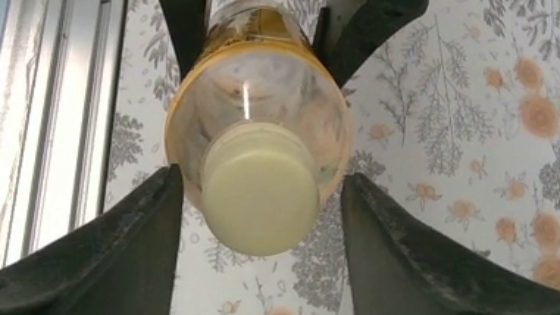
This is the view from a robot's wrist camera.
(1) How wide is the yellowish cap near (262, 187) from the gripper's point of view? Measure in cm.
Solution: Somewhere near 2.9 cm.
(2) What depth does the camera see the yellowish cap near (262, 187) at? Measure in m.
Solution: It's 0.142 m away.
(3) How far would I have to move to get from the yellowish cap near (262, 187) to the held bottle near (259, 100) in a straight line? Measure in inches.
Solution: My estimate is 1.3 in.
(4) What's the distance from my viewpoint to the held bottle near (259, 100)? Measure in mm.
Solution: I'd estimate 166 mm.
